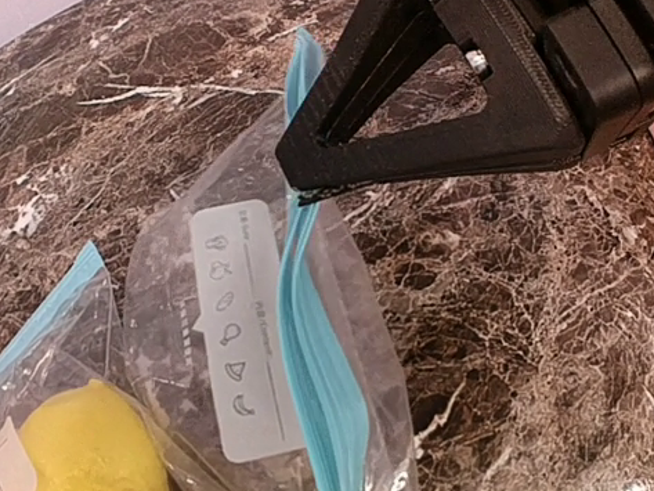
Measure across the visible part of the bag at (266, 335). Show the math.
Actual span ≈ 11.6 cm
Edges: (129, 371), (379, 307)
Span in the image = √((379 − 129)² + (371 − 307)²) = 258 px
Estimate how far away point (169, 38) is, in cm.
29.8
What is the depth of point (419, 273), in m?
0.221
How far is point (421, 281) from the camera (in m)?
0.219
